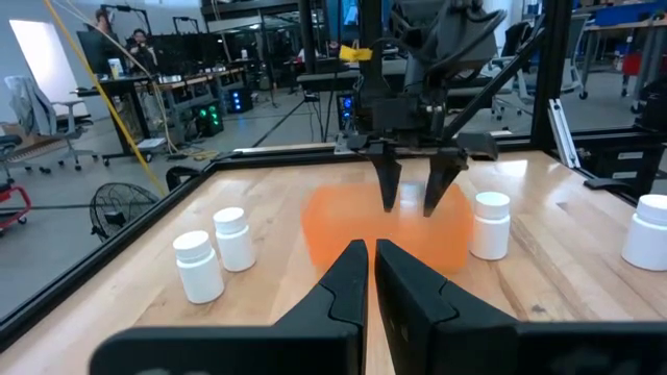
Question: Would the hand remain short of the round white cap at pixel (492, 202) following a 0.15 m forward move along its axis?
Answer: Yes.

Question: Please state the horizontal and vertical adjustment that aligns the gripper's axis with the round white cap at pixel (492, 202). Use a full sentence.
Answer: To center the round white cap at pixel (492, 202) on the tool axis, the gripper moves 6.3 in right and 3.2 in down.

